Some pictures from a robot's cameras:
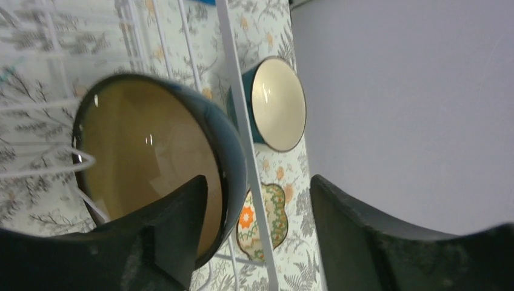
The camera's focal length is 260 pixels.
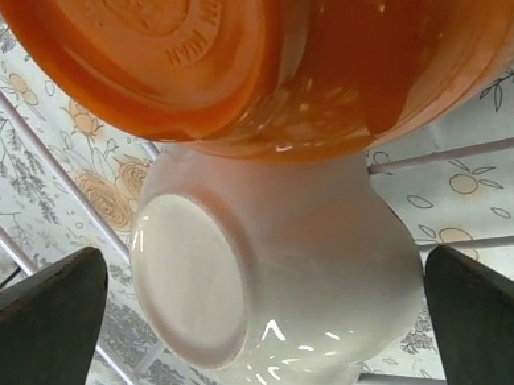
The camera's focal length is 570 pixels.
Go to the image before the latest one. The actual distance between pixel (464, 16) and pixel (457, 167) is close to 0.217 meters.
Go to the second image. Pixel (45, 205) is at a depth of 0.332 meters.
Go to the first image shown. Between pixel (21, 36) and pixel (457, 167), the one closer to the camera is pixel (21, 36).
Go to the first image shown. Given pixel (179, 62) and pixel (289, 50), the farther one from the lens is pixel (289, 50).
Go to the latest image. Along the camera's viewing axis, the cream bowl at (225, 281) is 0.146 meters out.
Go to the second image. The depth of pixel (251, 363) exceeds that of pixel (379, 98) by 0.060 meters.
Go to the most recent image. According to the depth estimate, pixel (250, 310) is 0.143 meters from the camera.
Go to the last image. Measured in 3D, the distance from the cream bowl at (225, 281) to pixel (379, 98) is 0.072 meters.
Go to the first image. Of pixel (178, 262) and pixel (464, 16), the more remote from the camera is pixel (464, 16).
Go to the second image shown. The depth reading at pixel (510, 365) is 0.096 meters.
